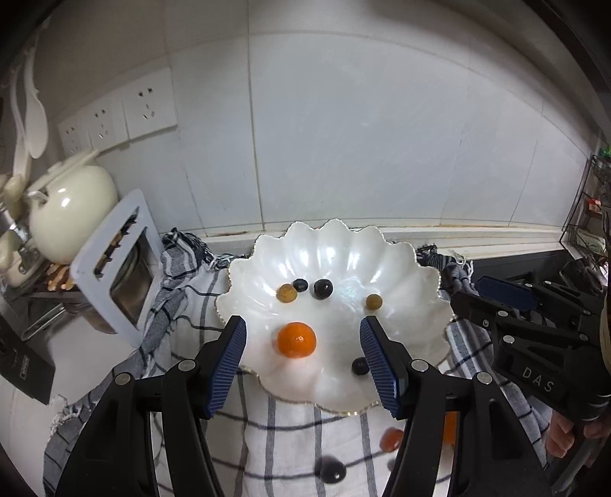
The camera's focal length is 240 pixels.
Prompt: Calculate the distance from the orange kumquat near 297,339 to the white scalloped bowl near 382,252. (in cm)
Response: The distance is about 19.6 cm.

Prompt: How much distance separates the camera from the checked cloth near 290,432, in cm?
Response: It's about 20.3 cm away.

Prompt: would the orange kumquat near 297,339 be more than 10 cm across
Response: no

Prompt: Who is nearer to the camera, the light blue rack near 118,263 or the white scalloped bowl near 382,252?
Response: The light blue rack is closer.

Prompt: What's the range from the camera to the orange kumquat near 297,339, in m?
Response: I'd estimate 0.247 m.

